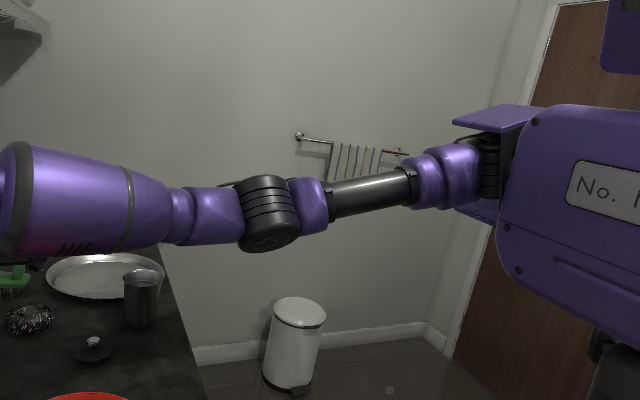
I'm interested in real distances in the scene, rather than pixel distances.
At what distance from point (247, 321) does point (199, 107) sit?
105.0cm

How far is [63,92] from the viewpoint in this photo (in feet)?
4.614

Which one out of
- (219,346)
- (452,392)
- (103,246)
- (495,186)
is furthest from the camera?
(452,392)

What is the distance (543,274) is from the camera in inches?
27.06

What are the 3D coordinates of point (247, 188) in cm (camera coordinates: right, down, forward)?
(-12.6, -2.0, 71.7)

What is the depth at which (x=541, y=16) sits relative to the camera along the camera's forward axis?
209.8 cm

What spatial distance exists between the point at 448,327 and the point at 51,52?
2.377 metres

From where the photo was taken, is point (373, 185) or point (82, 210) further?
point (373, 185)

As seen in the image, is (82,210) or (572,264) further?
(572,264)

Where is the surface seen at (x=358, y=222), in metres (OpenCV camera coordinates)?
(0.202, 0.118, 2.163)

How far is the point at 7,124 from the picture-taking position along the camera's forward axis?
1.362 metres

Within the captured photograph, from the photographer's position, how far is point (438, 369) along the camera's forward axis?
233.0 centimetres

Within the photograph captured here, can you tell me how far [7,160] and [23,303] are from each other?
1.540ft

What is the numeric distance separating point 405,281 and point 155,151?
5.209 ft

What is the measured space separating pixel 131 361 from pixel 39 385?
0.132 metres

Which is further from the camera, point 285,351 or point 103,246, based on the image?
point 285,351

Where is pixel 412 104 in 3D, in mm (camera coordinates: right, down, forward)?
(472, -487, 2100)

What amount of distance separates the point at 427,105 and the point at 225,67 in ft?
3.510

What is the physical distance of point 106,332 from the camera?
76.6cm

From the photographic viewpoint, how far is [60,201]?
0.476 meters

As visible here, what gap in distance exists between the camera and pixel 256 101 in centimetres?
172.4

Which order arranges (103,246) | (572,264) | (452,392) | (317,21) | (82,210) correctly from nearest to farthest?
(82,210) < (103,246) < (572,264) < (317,21) < (452,392)

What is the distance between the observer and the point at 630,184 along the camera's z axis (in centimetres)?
57.1
